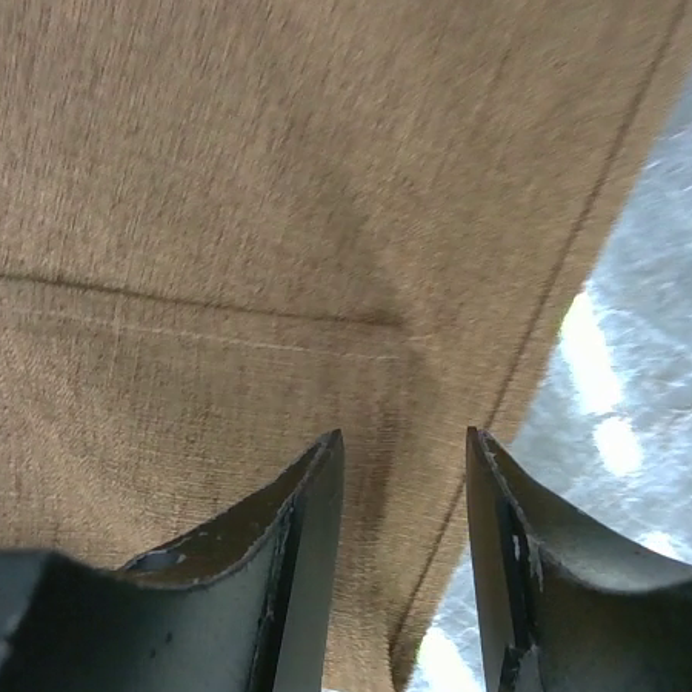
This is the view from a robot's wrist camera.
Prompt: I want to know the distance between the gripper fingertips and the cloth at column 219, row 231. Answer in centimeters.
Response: Close to 7.3 cm.

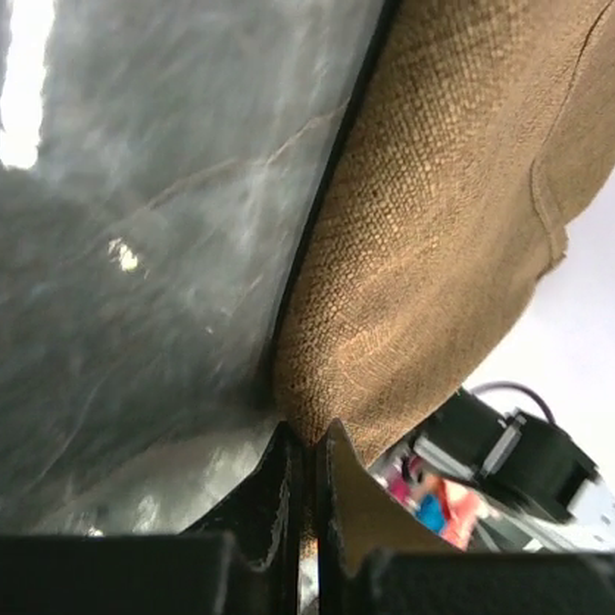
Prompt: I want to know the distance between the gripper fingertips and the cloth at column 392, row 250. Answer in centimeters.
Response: Close to 5.6 cm.

